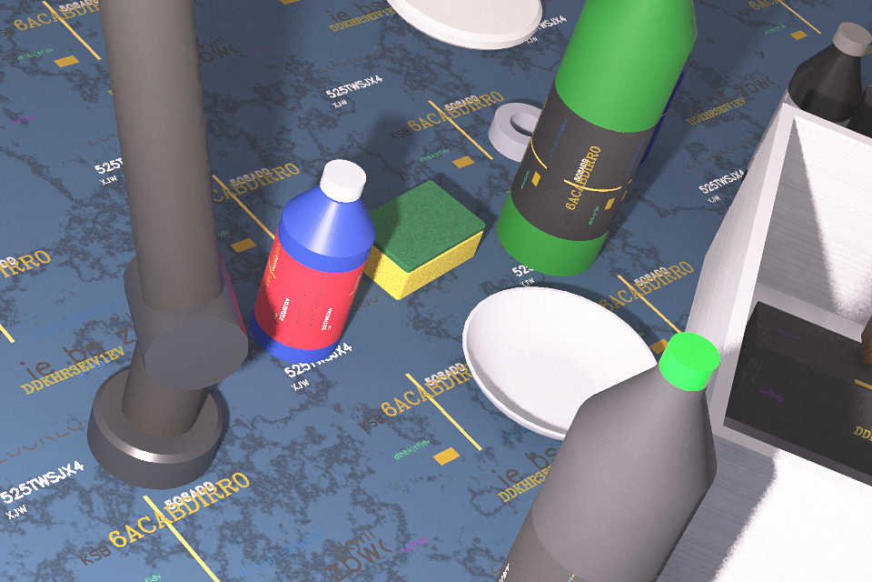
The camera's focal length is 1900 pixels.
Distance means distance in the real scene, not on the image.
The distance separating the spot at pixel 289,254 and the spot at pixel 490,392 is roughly 19 cm.
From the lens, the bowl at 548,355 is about 148 cm away.
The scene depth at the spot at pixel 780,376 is 142 cm.
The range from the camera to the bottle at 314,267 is 134 cm.
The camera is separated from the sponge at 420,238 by 149 cm.
